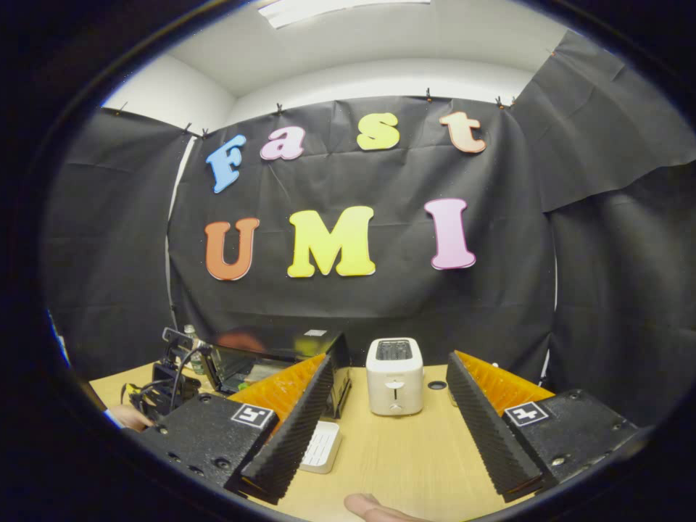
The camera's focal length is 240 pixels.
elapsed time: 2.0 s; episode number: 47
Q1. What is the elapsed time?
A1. The elapsed time is 2.0 s.

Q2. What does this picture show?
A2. It shows a wide-angle view from a gripper with two jaws facing a wooden table with a white toaster on it, in front of black sheeting decorated with colorful letters.

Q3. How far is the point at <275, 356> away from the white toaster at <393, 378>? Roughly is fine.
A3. 243 mm

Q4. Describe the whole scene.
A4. A light wooden table stands in front of hanging black sheeting, with large colored letters spelling "Fast UMI" on it. On the table are a white toaster, a dark boxy item with a shiny front, and some black equipment with cables at the left. Two gripper jaws with orange parts reach in from the sides, and parts of a person's hands can be seen near the bottom and left.

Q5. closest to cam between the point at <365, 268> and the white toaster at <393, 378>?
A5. The white toaster at <393, 378>

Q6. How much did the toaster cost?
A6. The photo can't tell.

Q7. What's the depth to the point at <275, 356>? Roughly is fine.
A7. 413 mm

